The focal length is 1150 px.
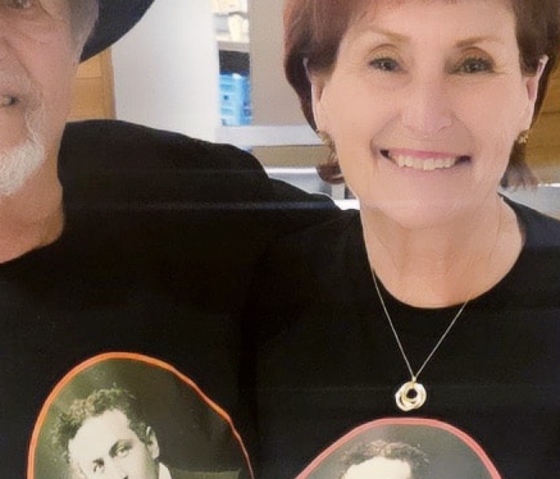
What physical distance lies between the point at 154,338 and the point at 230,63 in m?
0.28

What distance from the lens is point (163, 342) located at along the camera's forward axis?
823 millimetres

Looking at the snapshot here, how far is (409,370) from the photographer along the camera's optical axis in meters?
0.80

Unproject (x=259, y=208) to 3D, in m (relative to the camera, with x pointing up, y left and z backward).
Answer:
(0.02, 0.02, -0.92)

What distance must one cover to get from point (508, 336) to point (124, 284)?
27 centimetres

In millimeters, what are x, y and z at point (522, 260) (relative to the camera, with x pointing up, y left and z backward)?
(-15, -171, -827)

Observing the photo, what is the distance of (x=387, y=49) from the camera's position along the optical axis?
2.52 ft

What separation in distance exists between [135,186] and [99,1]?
140mm

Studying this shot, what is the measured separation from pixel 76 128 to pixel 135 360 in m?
0.21

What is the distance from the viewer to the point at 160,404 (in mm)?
811

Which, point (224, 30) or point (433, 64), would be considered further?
point (224, 30)

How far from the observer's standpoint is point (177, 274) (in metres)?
0.85

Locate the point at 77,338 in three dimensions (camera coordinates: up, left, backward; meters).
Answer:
(-0.07, 0.14, -0.80)

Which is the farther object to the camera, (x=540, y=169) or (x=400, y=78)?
(x=540, y=169)

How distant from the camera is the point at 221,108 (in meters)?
1.01

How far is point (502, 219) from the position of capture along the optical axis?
844 millimetres

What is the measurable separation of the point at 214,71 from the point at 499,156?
31 cm

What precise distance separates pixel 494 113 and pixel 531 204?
26cm

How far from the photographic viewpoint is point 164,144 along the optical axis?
3.06 ft

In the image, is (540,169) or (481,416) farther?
(540,169)

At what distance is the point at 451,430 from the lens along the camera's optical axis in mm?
791
